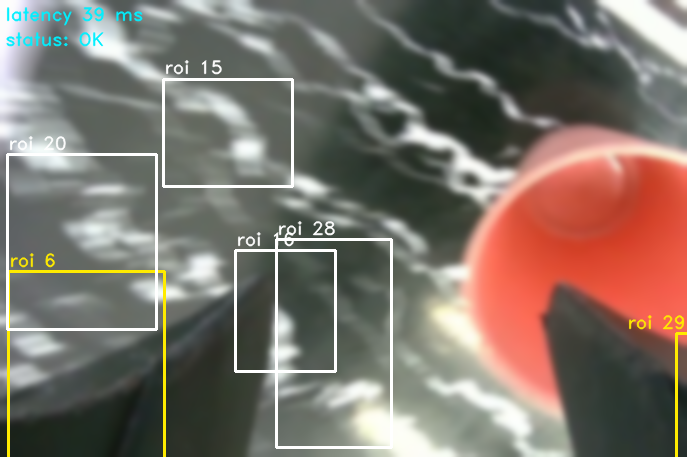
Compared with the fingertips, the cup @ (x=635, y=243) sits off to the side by 10.5 centimeters to the right.
